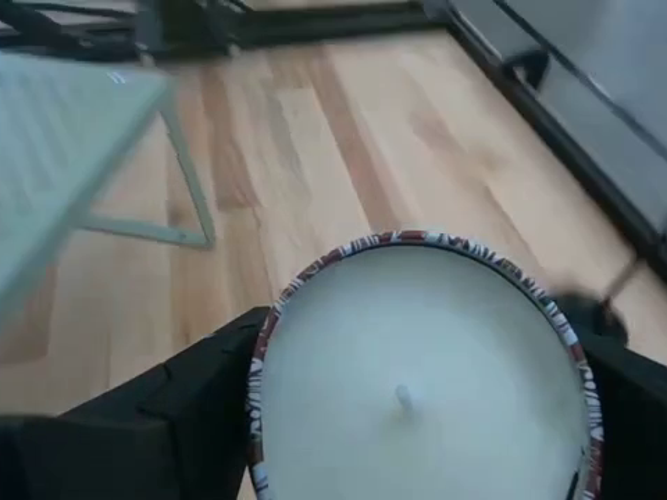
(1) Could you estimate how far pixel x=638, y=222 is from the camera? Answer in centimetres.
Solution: ~39.1 cm
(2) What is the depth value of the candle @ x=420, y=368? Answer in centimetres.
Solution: ~8.9 cm
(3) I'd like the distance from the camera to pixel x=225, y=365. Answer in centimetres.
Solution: ~7.6 cm
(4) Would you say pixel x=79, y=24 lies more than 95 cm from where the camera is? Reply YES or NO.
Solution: NO
